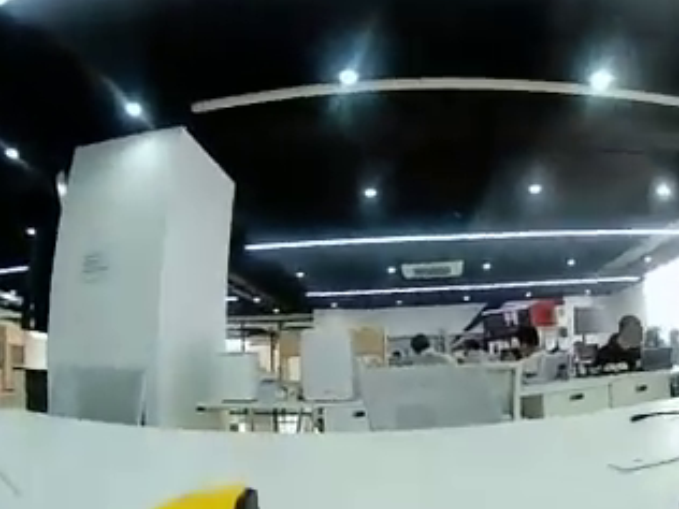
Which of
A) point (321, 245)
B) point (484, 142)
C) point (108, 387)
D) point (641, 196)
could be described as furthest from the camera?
point (321, 245)

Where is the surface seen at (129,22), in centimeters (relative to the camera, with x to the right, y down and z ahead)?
(-143.7, -144.7, 241.6)

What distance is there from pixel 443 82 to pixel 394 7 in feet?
1.993

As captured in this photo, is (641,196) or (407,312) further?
(407,312)

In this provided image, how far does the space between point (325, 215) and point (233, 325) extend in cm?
208.3

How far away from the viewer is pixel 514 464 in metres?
0.526

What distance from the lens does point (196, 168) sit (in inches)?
121.88

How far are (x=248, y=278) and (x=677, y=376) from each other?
16.458 ft

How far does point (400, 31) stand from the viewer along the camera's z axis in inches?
101.16

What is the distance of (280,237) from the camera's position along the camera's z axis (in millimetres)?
5727

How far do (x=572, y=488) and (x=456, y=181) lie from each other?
4.195m

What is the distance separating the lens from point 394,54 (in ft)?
9.118

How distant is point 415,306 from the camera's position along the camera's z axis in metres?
5.719

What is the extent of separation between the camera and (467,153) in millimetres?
3832

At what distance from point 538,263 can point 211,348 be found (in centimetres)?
408.0

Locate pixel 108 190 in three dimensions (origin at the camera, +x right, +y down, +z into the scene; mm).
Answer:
(-1619, -443, 2815)

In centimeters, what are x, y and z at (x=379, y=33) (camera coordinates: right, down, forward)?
(18.0, -137.7, 259.5)

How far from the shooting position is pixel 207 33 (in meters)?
2.599

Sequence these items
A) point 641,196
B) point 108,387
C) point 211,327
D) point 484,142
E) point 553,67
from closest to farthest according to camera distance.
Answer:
point 108,387, point 553,67, point 211,327, point 484,142, point 641,196

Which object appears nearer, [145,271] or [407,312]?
[145,271]

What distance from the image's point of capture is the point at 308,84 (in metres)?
3.077

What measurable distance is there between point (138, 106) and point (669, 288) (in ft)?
21.518

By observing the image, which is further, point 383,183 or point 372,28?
point 383,183
